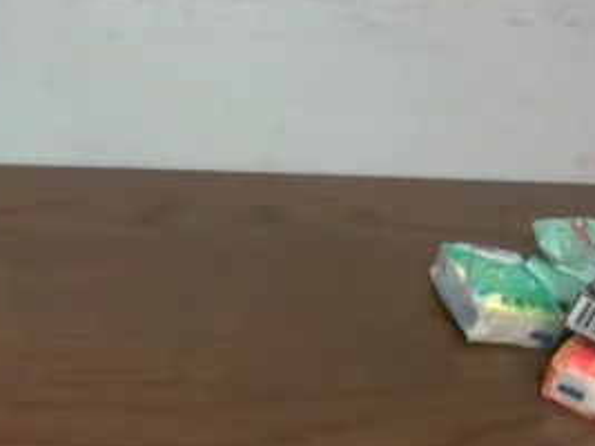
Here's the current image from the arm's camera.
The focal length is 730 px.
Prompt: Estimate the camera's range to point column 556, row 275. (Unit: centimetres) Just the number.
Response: 47

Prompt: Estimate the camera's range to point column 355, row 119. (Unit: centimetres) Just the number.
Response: 63

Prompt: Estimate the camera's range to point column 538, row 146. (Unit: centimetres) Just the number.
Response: 68

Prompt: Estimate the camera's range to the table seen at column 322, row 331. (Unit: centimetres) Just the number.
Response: 44

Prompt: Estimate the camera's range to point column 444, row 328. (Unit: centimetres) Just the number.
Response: 46

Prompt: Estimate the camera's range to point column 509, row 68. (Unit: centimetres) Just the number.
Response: 64

